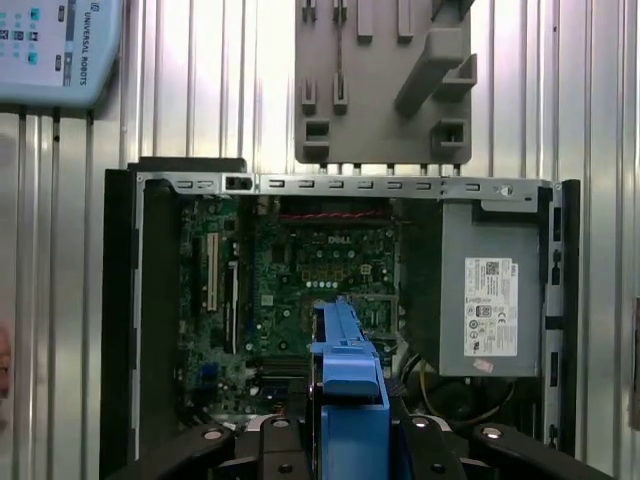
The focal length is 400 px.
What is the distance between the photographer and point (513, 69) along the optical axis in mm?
478

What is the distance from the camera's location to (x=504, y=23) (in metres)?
0.478

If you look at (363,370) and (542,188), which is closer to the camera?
(363,370)

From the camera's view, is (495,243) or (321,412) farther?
(495,243)

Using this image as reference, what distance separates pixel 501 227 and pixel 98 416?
1.592 feet

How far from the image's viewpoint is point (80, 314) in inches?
18.40

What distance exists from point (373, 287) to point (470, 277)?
15.1cm

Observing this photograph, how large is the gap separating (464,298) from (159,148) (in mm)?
378

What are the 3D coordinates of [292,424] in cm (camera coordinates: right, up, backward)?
(-0.7, -5.1, -11.2)

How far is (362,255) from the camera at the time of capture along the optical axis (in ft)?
1.484

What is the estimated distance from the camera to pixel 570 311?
30.1 cm

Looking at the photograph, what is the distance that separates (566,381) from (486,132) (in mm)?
297

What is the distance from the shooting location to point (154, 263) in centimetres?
33.9

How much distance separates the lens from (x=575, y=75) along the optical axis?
478 millimetres

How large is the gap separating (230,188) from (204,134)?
0.209 metres

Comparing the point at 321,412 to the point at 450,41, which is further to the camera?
the point at 450,41

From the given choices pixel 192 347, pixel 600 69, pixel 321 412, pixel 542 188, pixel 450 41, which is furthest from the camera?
pixel 600 69

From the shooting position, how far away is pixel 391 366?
45.0cm

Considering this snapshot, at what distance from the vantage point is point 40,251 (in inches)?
18.41

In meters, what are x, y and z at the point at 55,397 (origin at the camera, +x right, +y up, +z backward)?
(-0.311, -0.182, -0.466)

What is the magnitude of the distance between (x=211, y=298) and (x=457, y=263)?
0.861 feet

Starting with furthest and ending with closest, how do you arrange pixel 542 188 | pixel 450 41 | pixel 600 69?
pixel 600 69
pixel 450 41
pixel 542 188

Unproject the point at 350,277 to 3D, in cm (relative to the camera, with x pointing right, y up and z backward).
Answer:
(3.7, -3.7, -45.1)
